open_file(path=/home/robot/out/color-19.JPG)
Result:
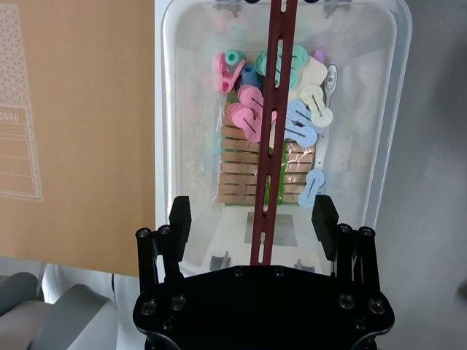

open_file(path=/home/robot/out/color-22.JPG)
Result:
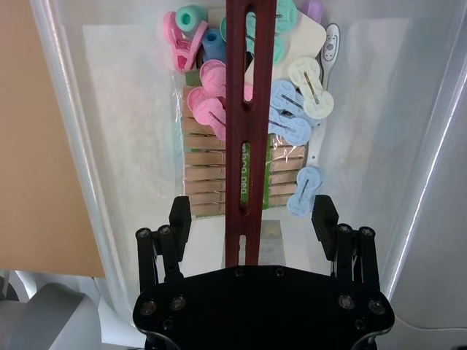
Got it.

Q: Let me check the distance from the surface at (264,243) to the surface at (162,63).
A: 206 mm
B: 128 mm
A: A
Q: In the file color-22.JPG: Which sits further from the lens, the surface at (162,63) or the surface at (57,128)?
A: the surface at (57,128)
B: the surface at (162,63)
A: A
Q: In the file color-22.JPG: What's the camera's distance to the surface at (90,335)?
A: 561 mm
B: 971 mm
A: A
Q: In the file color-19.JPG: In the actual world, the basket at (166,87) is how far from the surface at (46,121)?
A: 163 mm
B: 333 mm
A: B
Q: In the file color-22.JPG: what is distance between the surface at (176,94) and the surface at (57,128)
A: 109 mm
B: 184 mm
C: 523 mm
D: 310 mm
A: B
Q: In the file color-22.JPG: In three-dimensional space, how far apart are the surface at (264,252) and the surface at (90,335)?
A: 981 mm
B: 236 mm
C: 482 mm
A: C
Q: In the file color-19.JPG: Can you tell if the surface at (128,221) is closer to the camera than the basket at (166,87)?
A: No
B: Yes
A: A
